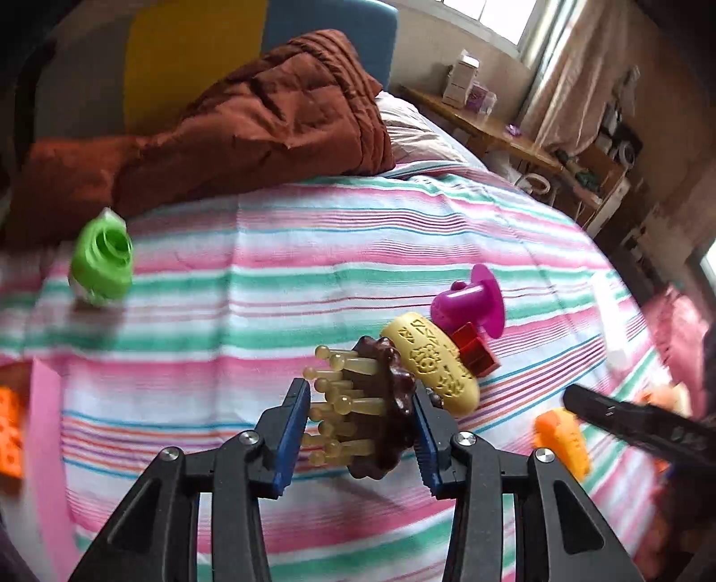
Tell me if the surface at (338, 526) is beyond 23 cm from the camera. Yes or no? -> No.
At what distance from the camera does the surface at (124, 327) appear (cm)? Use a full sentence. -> The z-distance from the camera to the surface at (124, 327) is 14 cm.
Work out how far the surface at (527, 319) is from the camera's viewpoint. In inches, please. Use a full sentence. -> The surface at (527, 319) has a depth from the camera of 9 in.
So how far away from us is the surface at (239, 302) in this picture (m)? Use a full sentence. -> Relative to the camera, the surface at (239, 302) sits at a depth of 0.17 m.
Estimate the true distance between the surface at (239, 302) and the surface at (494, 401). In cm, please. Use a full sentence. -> The distance from the surface at (239, 302) to the surface at (494, 401) is 19 cm.
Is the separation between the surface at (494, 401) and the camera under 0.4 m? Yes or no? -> Yes.
